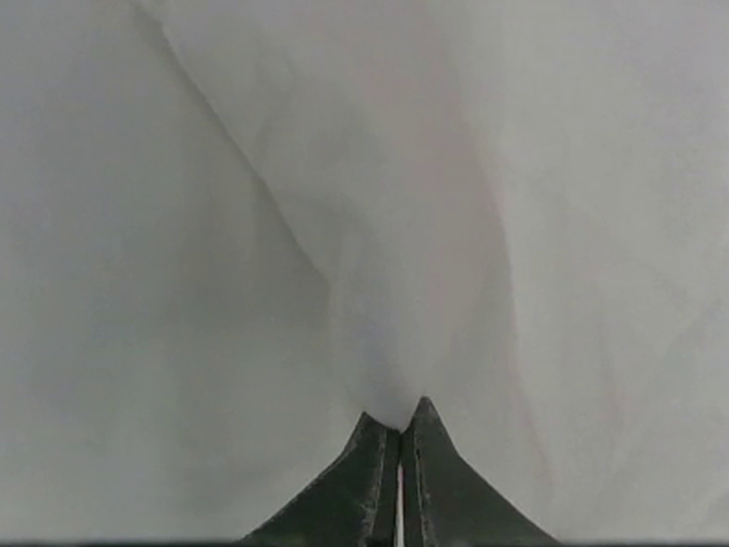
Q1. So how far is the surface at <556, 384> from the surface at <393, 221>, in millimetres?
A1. I'd say 69 mm.

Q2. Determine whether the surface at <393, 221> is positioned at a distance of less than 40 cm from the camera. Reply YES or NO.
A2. YES

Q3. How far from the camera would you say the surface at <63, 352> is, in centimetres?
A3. It's roughly 14.2 cm from the lens.

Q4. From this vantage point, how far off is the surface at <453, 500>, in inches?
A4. Depth: 3.5 in.

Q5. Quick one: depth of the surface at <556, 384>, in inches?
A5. Roughly 7.7 in from the viewpoint.

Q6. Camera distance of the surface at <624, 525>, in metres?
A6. 0.213 m or so.

